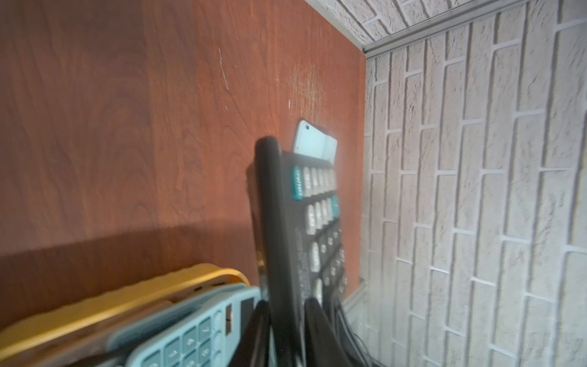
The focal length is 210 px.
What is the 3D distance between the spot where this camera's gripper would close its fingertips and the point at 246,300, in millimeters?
182

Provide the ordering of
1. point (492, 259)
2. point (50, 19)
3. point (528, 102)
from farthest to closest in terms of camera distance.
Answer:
point (492, 259) > point (528, 102) > point (50, 19)

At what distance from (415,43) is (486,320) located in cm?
71.4

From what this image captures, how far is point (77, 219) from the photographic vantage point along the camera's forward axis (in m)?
0.206

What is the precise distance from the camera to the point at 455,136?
1.763ft

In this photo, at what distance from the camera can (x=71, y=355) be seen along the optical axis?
0.528ft

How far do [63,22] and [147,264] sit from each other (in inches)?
9.57

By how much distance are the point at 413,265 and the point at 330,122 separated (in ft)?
1.574

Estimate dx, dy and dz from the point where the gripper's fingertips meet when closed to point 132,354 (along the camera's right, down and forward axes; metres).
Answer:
(-0.126, 0.074, 0.069)

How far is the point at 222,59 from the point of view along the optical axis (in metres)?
0.305

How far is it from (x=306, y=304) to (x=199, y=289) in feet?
0.676

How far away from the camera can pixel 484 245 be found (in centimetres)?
51.0

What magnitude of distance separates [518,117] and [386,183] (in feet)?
1.033

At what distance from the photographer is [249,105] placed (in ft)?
1.126

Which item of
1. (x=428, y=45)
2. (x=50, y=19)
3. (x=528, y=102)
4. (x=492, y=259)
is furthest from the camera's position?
(x=428, y=45)

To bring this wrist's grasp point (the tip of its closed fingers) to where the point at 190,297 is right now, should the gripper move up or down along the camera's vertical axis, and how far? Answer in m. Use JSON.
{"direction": "down", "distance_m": 0.063}

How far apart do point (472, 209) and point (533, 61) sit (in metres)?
0.319

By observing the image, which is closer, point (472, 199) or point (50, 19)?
point (50, 19)

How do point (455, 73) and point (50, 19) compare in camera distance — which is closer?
point (50, 19)

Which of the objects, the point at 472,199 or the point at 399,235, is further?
the point at 399,235

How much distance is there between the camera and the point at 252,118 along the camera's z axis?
34.9cm

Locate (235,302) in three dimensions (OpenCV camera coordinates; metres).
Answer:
(-0.063, 0.125, 0.241)

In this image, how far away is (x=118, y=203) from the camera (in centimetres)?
22.8

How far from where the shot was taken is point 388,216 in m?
0.667

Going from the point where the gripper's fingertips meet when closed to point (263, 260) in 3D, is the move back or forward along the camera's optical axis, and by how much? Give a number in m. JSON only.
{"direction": "back", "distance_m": 0.018}

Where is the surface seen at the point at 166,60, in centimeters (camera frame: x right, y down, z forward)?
(-15.0, -14.9, 25.3)

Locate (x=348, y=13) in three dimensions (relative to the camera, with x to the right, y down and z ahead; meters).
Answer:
(0.147, -0.409, 0.511)
